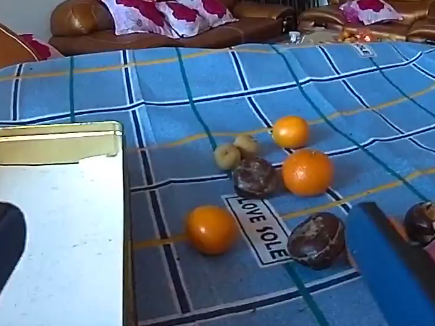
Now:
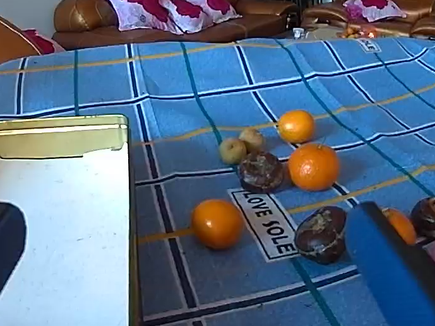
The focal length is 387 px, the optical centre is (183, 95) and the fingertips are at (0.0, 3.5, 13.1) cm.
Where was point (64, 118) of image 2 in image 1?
[59, 125]
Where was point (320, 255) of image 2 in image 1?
[313, 260]
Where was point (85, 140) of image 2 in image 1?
[81, 147]
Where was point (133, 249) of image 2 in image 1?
[127, 255]
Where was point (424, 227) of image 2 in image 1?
[417, 233]
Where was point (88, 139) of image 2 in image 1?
[84, 146]
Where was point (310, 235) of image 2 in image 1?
[303, 241]
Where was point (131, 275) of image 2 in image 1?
[125, 280]
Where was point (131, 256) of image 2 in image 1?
[125, 261]
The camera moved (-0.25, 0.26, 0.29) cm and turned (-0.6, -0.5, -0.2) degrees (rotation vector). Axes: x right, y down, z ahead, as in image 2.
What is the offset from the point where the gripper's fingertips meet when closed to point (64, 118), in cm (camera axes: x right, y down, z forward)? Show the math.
Match in image 1: (59, 125)
Lens distortion: small
With the camera's turn undone = (59, 125) rotated by (0.6, 0.5, 0.2) degrees = (63, 120)
Disparity in y = 120 - 118 = 2 px, too small to triangulate
Depth: about 37.1 cm
Right of the camera: about -11.9 cm
Down from the camera: about 2.3 cm
Offset = (right, down, depth) - fingertips = (-11.9, 2.3, 37.1) - (0.0, 3.5, 13.1) = (-11.9, -1.2, 24.0) cm
Would closing now pinch that exact spot? no
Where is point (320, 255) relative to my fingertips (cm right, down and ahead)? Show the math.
Match in image 1: (313, 260)
Lens distortion: too large to triangulate
Depth: about 22.4 cm
Right of the camera: about 8.9 cm
Down from the camera: about 10.3 cm
Offset = (right, down, depth) - fingertips = (8.9, 10.3, 22.4) - (0.0, 3.5, 13.1) = (8.9, 6.8, 9.3) cm
Would closing now pinch that exact spot? no
